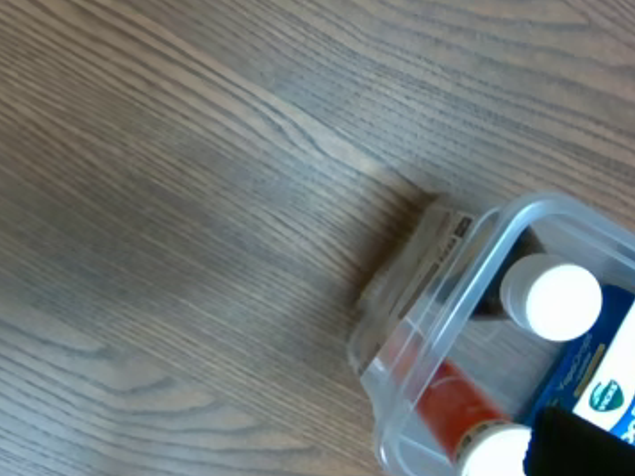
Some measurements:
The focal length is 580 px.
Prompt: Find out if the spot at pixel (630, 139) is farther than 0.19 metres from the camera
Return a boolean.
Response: true

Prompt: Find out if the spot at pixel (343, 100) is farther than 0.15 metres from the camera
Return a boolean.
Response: true

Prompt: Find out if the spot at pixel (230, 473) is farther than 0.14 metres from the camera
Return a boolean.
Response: true

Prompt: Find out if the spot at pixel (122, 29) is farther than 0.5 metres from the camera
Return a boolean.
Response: false

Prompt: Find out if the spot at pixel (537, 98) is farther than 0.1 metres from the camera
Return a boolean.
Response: true

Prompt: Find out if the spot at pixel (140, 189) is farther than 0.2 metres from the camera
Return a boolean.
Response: true

